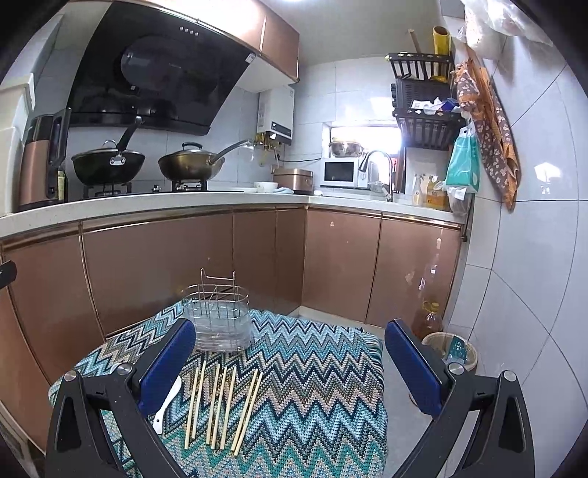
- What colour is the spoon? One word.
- White
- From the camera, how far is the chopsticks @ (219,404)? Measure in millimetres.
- Approximately 307mm.
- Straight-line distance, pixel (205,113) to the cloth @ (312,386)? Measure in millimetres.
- It comes to 1359mm.
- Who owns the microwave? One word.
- Unknown
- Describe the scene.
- This is a kitchen with glossy brown cabinets, a pale countertop, and two pans on the stove beneath a black range hood. In front, a table with a zigzag-patterned cover holds chopsticks, a white spoon and a wire-and-plastic basket. Black gripper fingers with blue pads show at the bottom of the view.
